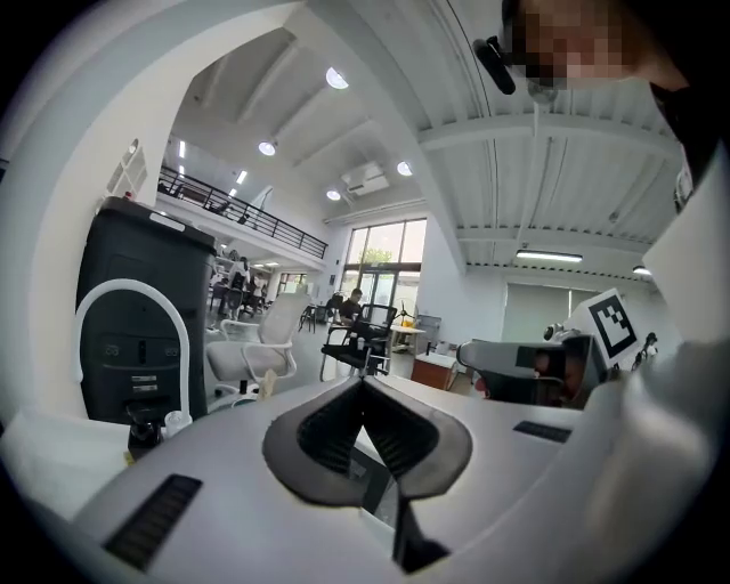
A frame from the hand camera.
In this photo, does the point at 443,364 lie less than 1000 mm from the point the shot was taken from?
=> No
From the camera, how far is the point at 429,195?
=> 69.5 in
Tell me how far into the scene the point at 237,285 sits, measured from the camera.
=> 122.3 in
